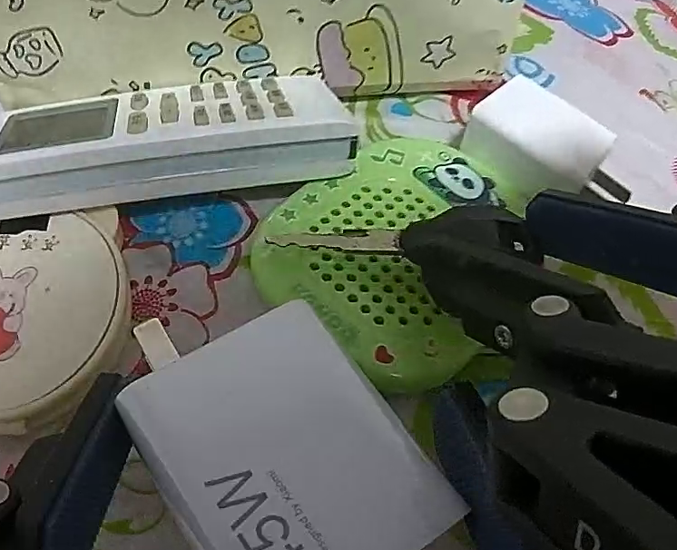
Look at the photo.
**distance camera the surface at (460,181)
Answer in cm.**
From the viewpoint of this photo, the surface at (460,181) is 18.0 cm away.

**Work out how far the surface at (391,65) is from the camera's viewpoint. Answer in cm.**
Measured from the camera, the surface at (391,65) is 19.5 cm away.

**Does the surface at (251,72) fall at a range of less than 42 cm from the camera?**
Yes.

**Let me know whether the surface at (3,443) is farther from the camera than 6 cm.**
Yes.

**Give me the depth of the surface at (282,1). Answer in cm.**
The surface at (282,1) has a depth from the camera of 16.2 cm.

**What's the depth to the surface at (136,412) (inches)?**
The surface at (136,412) appears at a camera distance of 3.8 in.

